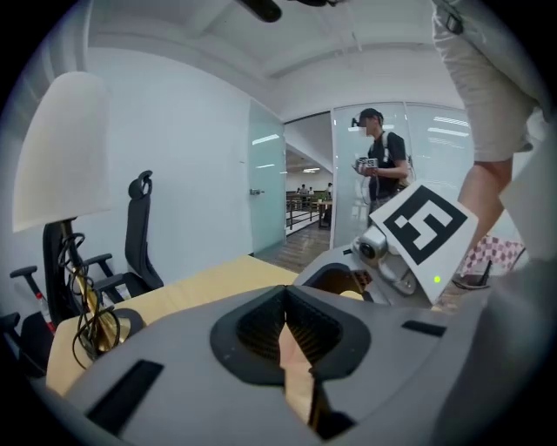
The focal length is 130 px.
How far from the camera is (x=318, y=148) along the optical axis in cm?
309.8

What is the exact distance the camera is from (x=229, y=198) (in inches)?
58.29

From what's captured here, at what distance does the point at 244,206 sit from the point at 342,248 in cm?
163.4

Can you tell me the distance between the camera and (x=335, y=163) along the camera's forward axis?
1765 millimetres

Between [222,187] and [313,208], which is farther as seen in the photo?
[313,208]

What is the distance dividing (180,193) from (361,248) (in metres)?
1.393

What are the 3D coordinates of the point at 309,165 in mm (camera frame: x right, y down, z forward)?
(839, -1665, 3637)

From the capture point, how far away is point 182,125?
90.0cm

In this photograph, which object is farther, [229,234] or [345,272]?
[229,234]

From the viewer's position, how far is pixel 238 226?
1634mm

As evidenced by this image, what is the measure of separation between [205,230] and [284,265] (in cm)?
114.8

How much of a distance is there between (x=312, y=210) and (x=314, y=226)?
1.592 ft

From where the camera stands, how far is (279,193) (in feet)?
7.388

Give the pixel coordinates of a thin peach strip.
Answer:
(296, 375)

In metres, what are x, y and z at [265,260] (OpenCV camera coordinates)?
(-0.230, 0.592, 1.965)

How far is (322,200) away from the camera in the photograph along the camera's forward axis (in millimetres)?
3724

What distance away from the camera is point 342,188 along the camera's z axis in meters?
1.784

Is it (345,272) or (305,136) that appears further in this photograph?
(305,136)
